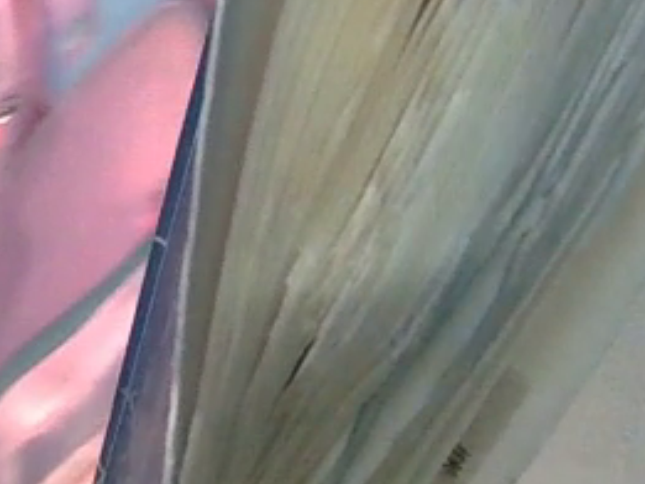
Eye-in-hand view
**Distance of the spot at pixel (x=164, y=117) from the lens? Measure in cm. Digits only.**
31

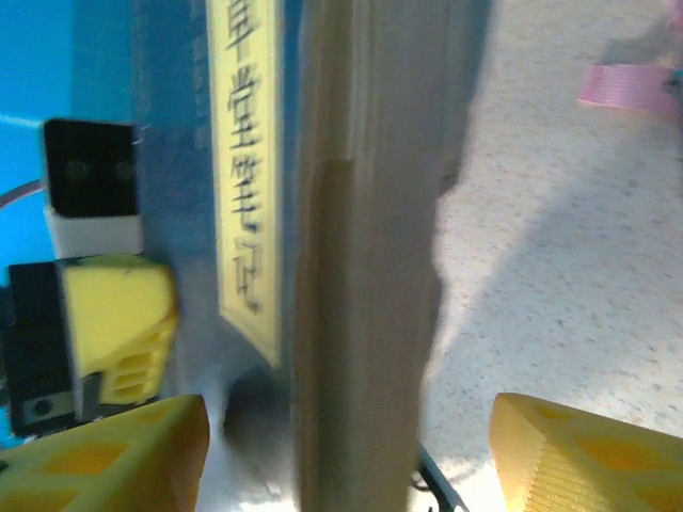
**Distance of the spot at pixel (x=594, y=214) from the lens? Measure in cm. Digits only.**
29

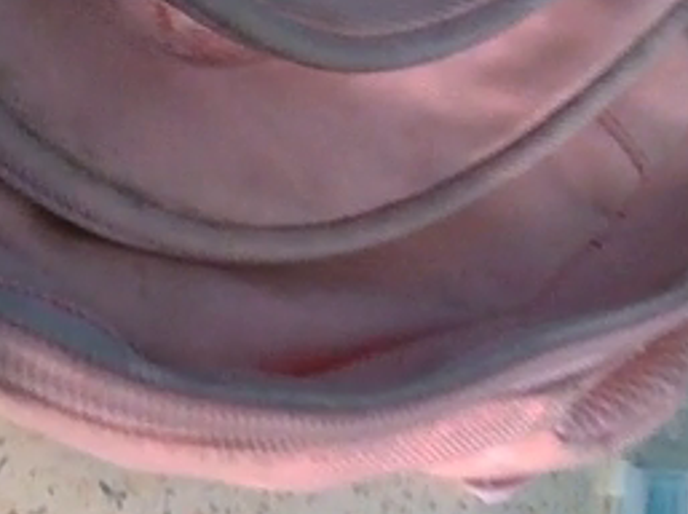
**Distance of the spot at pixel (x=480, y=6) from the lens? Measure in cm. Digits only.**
15

